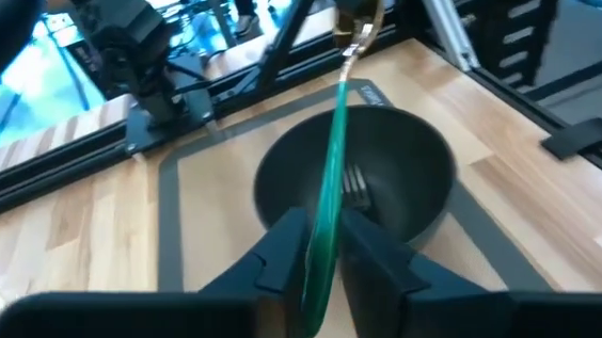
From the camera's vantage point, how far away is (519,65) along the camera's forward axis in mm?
572

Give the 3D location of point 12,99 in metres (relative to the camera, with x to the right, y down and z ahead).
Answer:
(-2.514, -0.603, 2.901)

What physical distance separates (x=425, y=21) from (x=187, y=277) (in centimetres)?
43.6

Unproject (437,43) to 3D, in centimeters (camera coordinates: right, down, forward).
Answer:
(18.2, -16.9, 46.5)

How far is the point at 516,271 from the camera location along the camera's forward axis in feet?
0.849

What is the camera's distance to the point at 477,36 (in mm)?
514

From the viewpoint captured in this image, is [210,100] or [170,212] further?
[210,100]

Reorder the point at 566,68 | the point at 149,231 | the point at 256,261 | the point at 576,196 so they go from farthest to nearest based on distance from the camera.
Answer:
the point at 566,68
the point at 149,231
the point at 576,196
the point at 256,261

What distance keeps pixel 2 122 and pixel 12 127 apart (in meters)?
0.200

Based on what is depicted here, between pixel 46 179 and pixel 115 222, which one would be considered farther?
pixel 46 179

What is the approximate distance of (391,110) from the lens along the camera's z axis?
29.3 cm

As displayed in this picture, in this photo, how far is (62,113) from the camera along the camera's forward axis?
2.492 meters

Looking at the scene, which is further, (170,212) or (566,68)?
(566,68)

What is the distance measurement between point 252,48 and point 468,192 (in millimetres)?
429

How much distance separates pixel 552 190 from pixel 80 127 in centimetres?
64.1

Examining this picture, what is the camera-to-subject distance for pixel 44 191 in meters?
0.464

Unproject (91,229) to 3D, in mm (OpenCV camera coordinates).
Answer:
(-248, 72, 400)

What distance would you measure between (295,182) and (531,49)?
19.23 inches

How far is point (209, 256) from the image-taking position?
0.334m

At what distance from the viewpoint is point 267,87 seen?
47.1 centimetres

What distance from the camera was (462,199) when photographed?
0.308 m

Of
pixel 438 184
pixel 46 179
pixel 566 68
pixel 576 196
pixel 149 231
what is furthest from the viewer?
pixel 566 68

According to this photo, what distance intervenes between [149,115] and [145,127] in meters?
0.018
